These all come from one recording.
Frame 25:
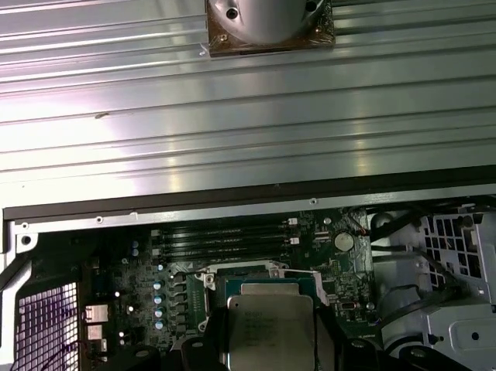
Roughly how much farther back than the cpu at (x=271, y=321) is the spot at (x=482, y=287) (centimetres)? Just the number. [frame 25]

10.6

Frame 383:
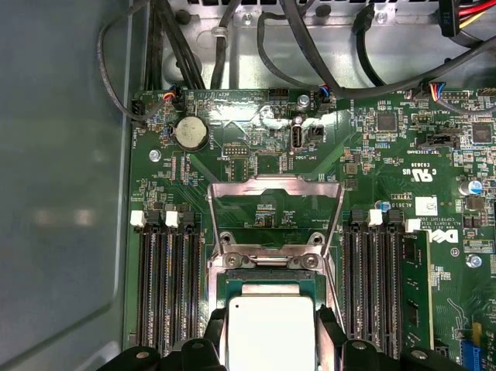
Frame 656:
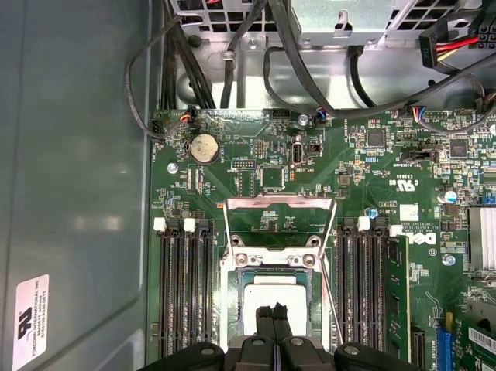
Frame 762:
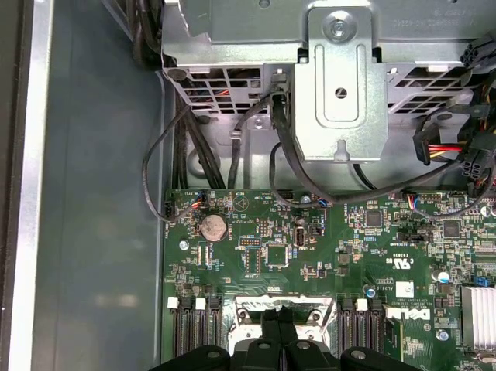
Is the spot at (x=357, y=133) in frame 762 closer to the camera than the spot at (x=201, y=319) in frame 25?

Yes.

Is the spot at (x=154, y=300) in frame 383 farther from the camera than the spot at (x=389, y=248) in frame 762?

No.

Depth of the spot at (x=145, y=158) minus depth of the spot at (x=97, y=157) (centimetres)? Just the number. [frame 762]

5.8

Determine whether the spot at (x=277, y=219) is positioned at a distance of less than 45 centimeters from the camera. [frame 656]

Yes.

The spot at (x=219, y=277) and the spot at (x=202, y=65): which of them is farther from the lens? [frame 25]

spot at (x=202, y=65)

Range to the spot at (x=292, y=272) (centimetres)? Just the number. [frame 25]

32.9

